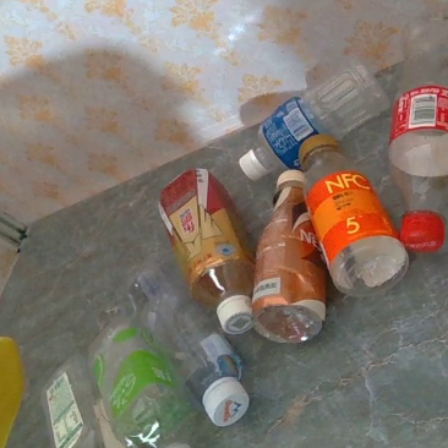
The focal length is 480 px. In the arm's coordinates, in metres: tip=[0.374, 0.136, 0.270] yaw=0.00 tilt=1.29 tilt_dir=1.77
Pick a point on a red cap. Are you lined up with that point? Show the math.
Red cap: at (421, 235)
Spot straight below the gripper: right of the picture
Offset right in the picture ≈ -0.007 m
Offset up in the picture ≈ 0.165 m
Picture right, in the arm's axes = (cos(yaw), sin(yaw)) = (cos(0.00), sin(0.00)) = (1.000, 0.000)
Picture up, in the arm's axes = (-sin(yaw), cos(yaw)) = (0.000, 1.000)
Move = offset right × picture right + offset up × picture up = -0.007 × (1.000, 0.000) + 0.165 × (0.000, 1.000) = (-0.007, 0.165) m
Goal = tip + move = (0.374, 0.136) + (-0.007, 0.165) = (0.367, 0.301) m
Length of the move = √((-0.007)² + 0.165²) = 0.165 m
Lined up (within 0.02 m)? 0.165 ≥ 0.02, so no
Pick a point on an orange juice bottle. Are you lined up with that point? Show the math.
Orange juice bottle: at (291, 274)
Spot straight below the gripper: right of the picture
Offset right in the picture ≈ -0.103 m
Offset up in the picture ≈ 0.160 m
Picture right, in the arm's axes = (cos(yaw), sin(yaw)) = (cos(0.00), sin(0.00)) = (1.000, 0.000)
Picture up, in the arm's axes = (-sin(yaw), cos(yaw)) = (0.000, 1.000)
Move = offset right × picture right + offset up × picture up = -0.103 × (1.000, 0.000) + 0.160 × (0.000, 1.000) = (-0.103, 0.160) m
Goal = tip + move = (0.374, 0.136) + (-0.103, 0.160) = (0.271, 0.296) m
Length of the move = √((-0.103)² + 0.160²) = 0.190 m
Lined up (within 0.02 m)? 0.190 ≥ 0.02, so no
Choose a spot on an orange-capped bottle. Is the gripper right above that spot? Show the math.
Orange-capped bottle: at (367, 260)
Spot straight below the gripper: right of the picture
Offset right in the picture ≈ -0.048 m
Offset up in the picture ≈ 0.159 m
Picture right, in the arm's axes = (cos(yaw), sin(yaw)) = (cos(0.00), sin(0.00)) = (1.000, 0.000)
Picture up, in the arm's axes = (-sin(yaw), cos(yaw)) = (0.000, 1.000)
Move = offset right × picture right + offset up × picture up = -0.048 × (1.000, 0.000) + 0.159 × (0.000, 1.000) = (-0.048, 0.159) m
Goal = tip + move = (0.374, 0.136) + (-0.048, 0.159) = (0.326, 0.295) m
Length of the move = √((-0.048)² + 0.159²) = 0.166 m
Lined up (within 0.02 m)? 0.166 ≥ 0.02, so no
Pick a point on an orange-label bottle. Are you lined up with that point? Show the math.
Orange-label bottle: at (348, 213)
Spot straight below the gripper: right of the picture
Offset right in the picture ≈ -0.050 m
Offset up in the picture ≈ 0.193 m
Picture right, in the arm's axes = (cos(yaw), sin(yaw)) = (cos(0.00), sin(0.00)) = (1.000, 0.000)
Picture up, in the arm's axes = (-sin(yaw), cos(yaw)) = (0.000, 1.000)
Move = offset right × picture right + offset up × picture up = -0.050 × (1.000, 0.000) + 0.193 × (0.000, 1.000) = (-0.050, 0.193) m
Goal = tip + move = (0.374, 0.136) + (-0.050, 0.193) = (0.324, 0.329) m
Length of the move = √((-0.050)² + 0.193²) = 0.199 m
Lined up (within 0.02 m)? 0.199 ≥ 0.02, so no
